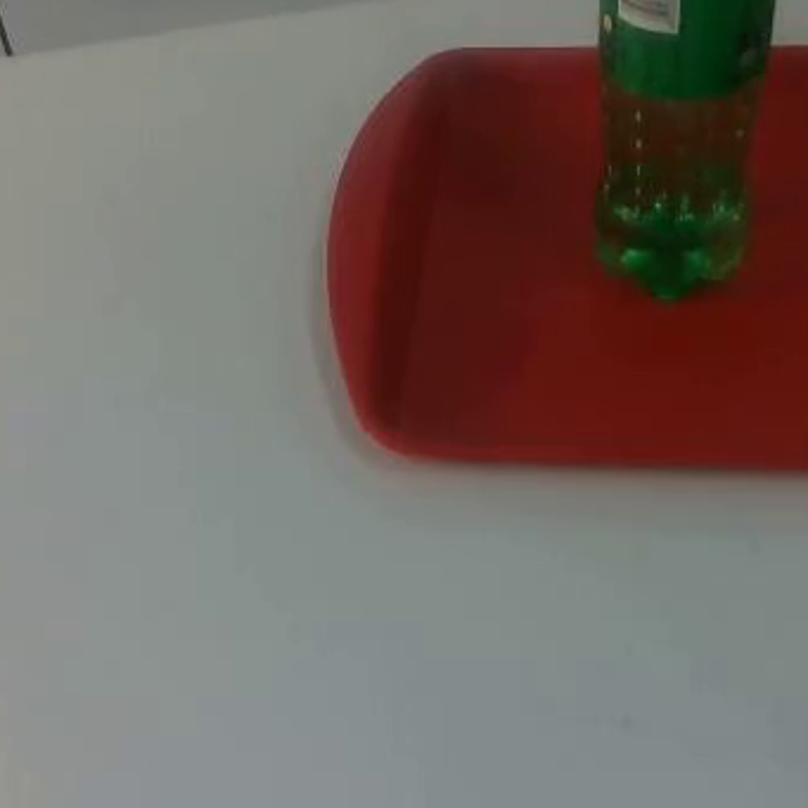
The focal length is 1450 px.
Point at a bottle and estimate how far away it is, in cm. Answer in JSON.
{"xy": [685, 3], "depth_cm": 47.6}
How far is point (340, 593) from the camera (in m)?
0.494
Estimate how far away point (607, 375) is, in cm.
55.1
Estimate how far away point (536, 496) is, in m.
0.518
